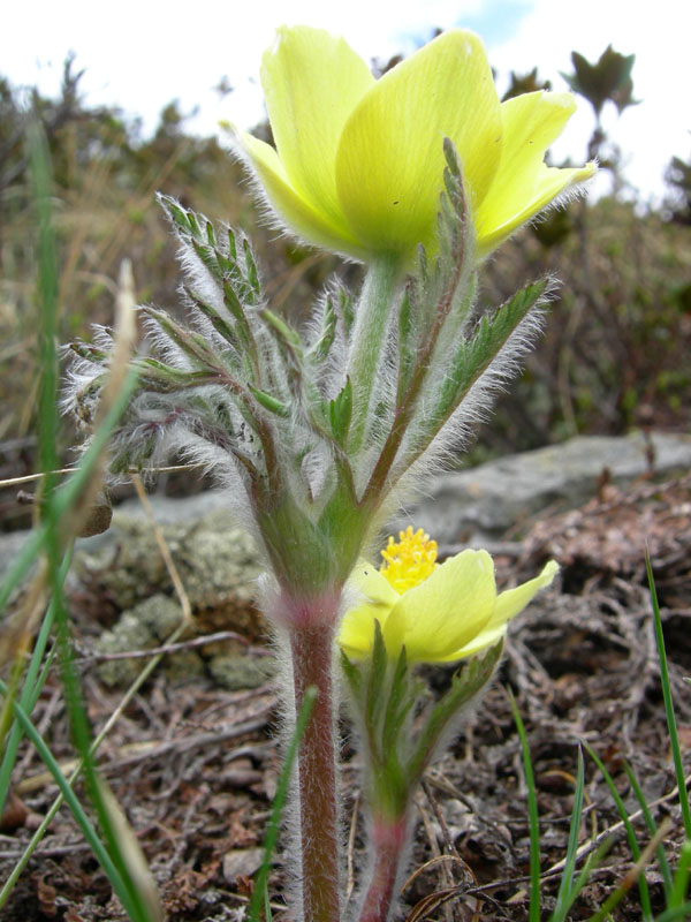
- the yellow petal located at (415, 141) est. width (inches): 1
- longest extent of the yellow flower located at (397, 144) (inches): 2
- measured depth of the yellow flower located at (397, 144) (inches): 7
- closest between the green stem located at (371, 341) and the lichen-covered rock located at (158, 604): green stem
